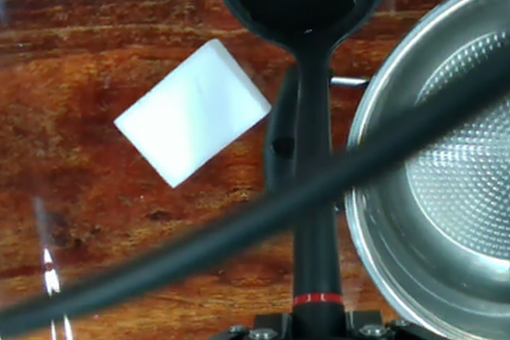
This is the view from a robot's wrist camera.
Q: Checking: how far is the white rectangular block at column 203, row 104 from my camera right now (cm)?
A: around 48.7 cm
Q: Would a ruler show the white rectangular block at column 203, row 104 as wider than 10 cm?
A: no
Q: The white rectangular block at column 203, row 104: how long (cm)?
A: around 10.3 cm
